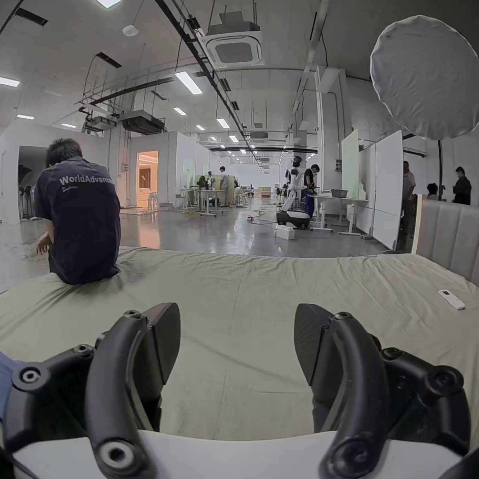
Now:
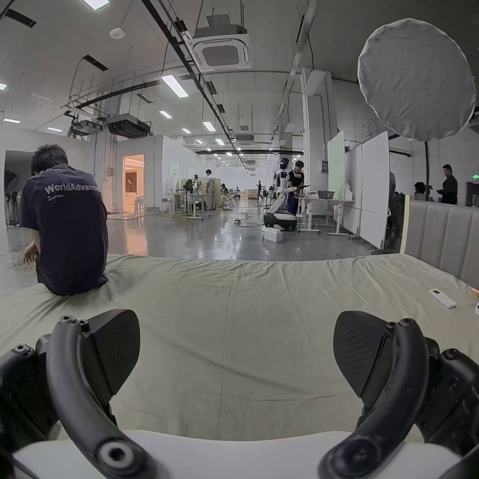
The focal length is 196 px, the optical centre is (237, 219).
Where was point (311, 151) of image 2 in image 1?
[325, 149]
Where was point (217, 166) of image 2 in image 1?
[231, 163]
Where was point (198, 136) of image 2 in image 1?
[212, 133]
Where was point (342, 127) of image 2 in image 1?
[356, 126]
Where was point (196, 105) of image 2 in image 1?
[210, 102]
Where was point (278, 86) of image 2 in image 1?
[292, 83]
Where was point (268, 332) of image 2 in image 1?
[275, 325]
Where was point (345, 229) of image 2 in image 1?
[358, 228]
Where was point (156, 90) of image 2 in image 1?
[170, 87]
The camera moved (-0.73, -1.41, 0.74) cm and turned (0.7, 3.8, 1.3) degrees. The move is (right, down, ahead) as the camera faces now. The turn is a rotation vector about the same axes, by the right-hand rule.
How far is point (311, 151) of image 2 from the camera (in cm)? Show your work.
In image 1: (325, 149)
Lens distortion: too large to triangulate
Depth by eye ≈ 551.6 cm
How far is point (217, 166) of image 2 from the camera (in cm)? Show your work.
In image 1: (231, 163)
Lens distortion: small
Without the rotation = (231, 163) rotated by (-0.7, -3.8, -1.3) degrees = (217, 166)
Disparity in x = 217 - 217 = 0 px, too small to triangulate
Depth by eye ≈ 717.7 cm
